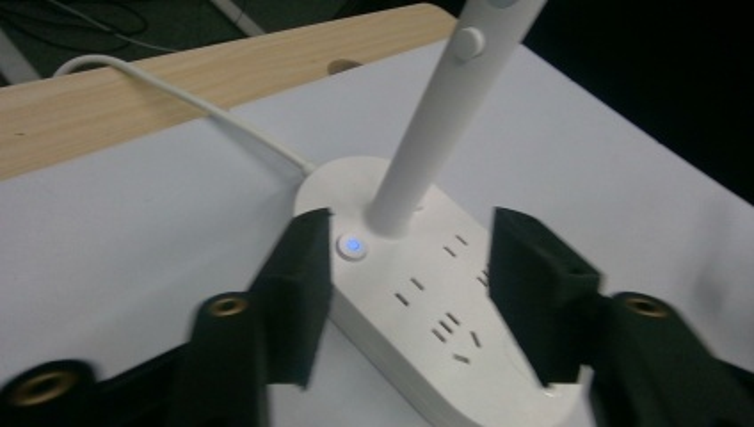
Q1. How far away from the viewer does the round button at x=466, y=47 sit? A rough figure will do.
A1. 124mm

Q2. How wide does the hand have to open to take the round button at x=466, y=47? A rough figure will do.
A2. 10mm

